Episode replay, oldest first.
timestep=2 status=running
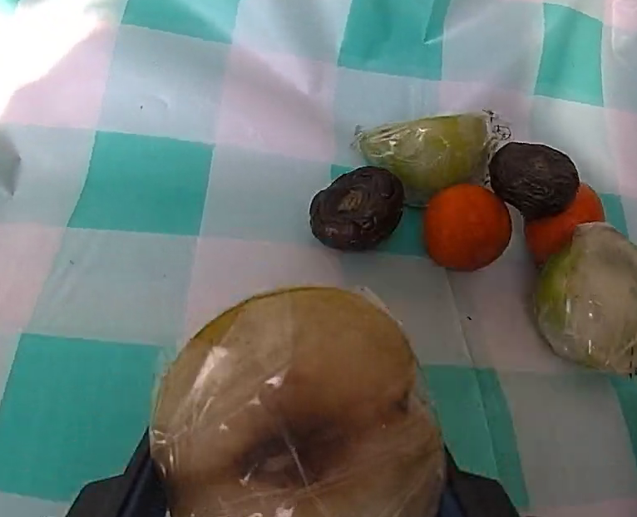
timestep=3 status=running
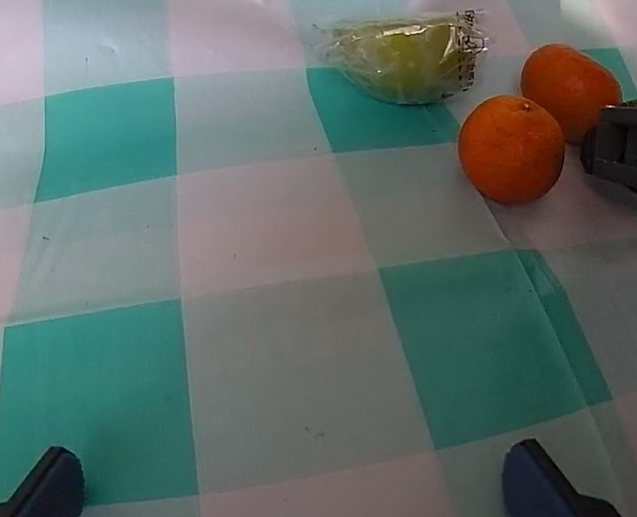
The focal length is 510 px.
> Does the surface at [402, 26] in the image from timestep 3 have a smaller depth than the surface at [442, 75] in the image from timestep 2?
yes
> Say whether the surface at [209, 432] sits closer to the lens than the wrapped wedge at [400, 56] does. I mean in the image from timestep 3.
yes
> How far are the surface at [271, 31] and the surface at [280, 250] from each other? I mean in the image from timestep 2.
11.6 centimetres
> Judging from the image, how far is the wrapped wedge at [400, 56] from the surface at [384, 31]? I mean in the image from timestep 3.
1.1 centimetres
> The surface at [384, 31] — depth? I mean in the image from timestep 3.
16.9 centimetres
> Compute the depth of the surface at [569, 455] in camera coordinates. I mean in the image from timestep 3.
11.2 centimetres
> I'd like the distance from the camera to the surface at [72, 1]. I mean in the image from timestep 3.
18.6 centimetres
